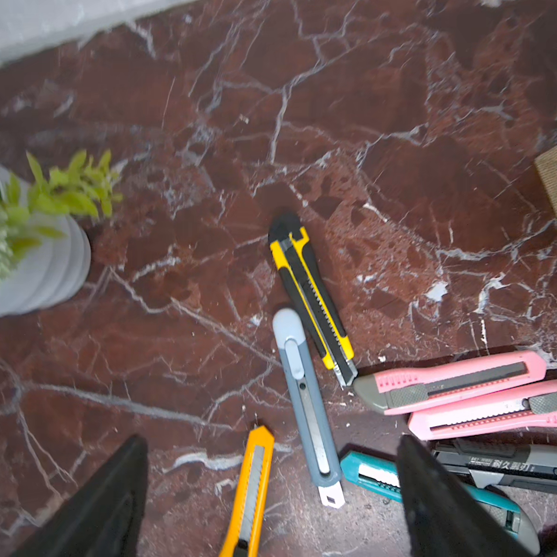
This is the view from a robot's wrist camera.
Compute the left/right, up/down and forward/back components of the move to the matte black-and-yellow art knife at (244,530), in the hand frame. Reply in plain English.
Go 27 mm to the left, 224 mm down and 89 mm forward.
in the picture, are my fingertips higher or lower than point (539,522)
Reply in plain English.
In the picture, the fingertips appear higher than point (539,522).
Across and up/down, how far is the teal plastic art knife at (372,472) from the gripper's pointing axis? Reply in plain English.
In the end effector's frame, pointing the fingers straight at the teal plastic art knife at (372,472) calls for a shift of 84 mm to the right and 176 mm down.
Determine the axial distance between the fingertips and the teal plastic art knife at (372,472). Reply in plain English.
The teal plastic art knife at (372,472): 108 mm.
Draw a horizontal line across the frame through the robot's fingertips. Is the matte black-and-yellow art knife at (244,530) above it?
No.
